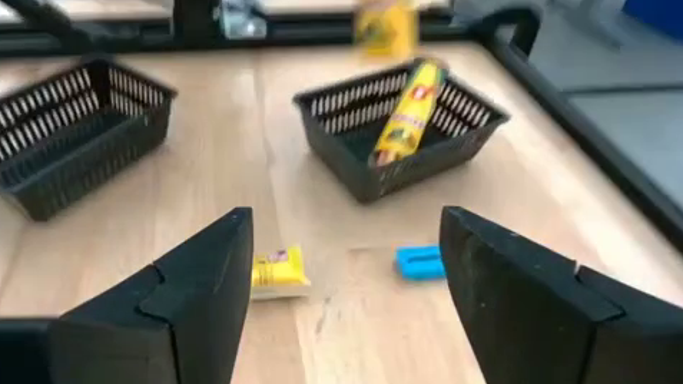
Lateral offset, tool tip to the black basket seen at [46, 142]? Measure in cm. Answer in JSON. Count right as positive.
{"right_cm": -24}
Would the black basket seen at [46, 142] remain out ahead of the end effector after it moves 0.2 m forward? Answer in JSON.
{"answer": true}
